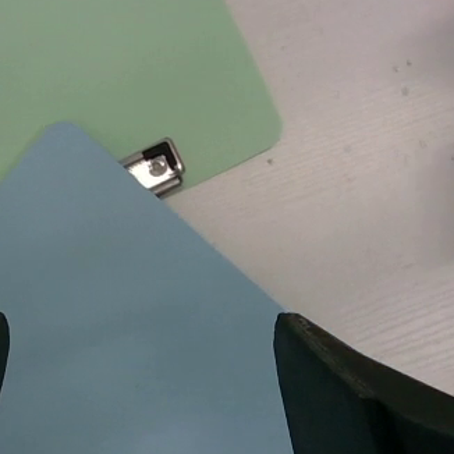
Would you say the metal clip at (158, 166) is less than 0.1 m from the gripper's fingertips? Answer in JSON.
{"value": false}

